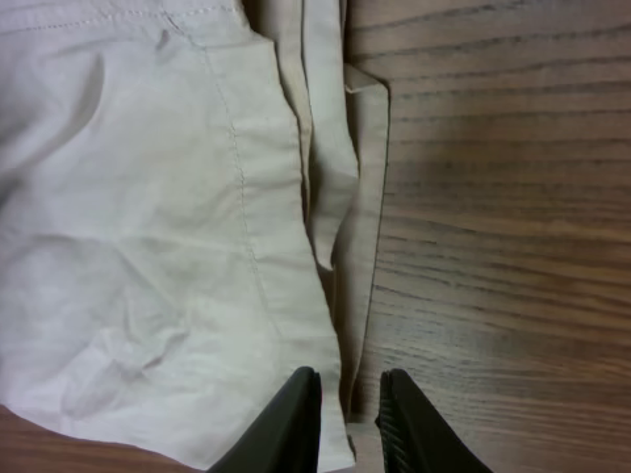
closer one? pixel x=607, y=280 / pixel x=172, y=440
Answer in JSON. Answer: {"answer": "pixel x=607, y=280"}
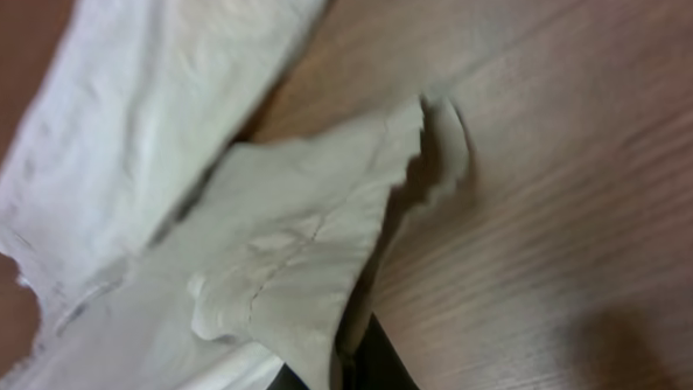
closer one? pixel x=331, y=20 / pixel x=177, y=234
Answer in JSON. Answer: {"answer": "pixel x=331, y=20"}
